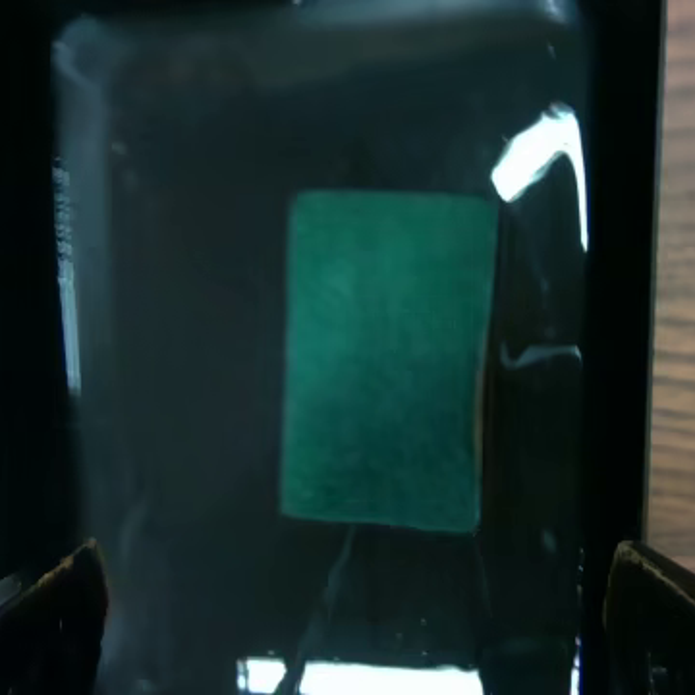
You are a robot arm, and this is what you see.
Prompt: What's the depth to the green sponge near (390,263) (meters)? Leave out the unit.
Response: 0.166

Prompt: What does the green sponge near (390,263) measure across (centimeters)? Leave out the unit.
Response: 5.2

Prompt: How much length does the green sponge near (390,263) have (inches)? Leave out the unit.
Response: 3.5

